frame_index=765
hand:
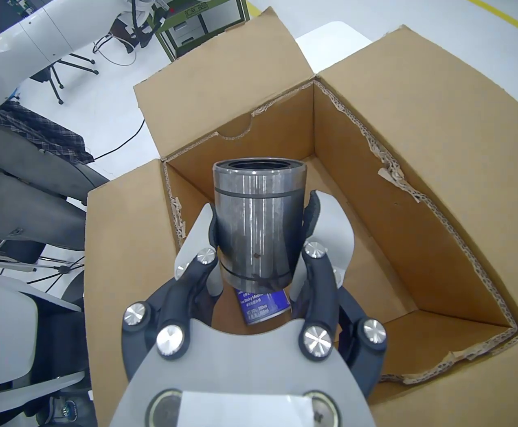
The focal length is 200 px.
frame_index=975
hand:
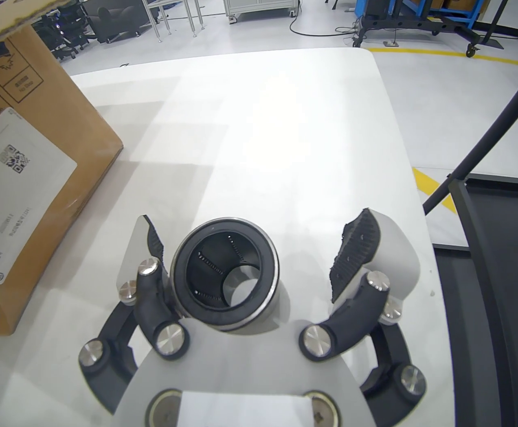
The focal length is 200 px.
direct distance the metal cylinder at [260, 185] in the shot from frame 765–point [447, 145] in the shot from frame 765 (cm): 18
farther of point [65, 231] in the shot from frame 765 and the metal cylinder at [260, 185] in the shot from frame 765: point [65, 231] in the shot from frame 765
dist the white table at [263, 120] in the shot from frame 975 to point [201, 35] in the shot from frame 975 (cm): 324
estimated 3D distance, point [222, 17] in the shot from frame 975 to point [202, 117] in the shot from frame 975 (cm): 387
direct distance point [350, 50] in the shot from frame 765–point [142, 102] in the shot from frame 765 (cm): 49
